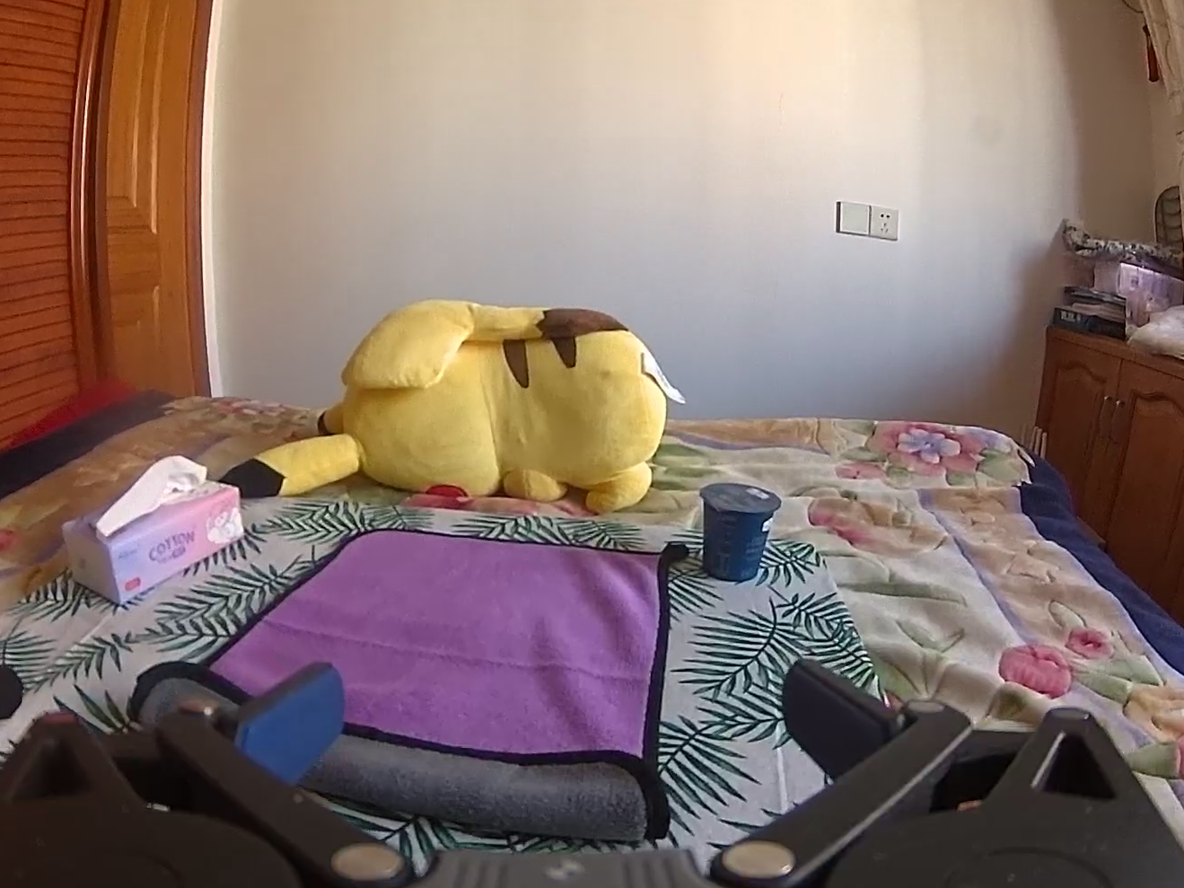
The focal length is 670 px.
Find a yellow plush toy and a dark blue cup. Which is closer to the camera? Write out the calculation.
Yellow plush toy: pixel (525, 401), depth: about 73.3 cm
Dark blue cup: pixel (734, 511), depth: about 51.5 cm
Depths: 51.5 < 73.3
Closer to the camera: dark blue cup
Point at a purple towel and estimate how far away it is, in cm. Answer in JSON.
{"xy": [520, 653], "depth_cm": 42.3}
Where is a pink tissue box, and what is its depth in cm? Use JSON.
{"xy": [161, 543], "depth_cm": 47.9}
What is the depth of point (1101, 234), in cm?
130.8
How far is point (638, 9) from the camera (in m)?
1.359
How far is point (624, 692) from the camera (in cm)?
38.8
